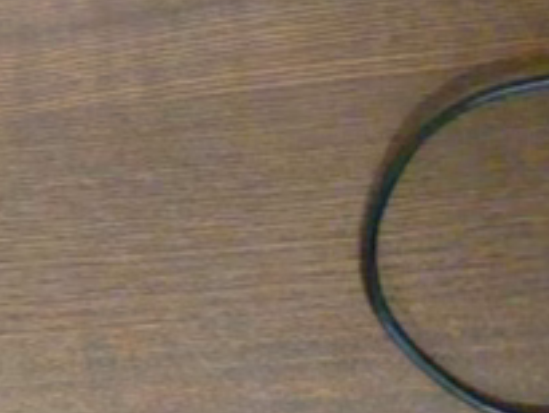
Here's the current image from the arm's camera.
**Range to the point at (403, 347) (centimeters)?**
39.3cm

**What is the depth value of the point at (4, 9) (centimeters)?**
41.1cm

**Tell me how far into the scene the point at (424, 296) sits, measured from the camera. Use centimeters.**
40.3cm

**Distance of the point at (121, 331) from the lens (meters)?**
0.383m

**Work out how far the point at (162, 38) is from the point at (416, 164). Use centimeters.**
13.0cm

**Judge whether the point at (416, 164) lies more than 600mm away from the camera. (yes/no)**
no

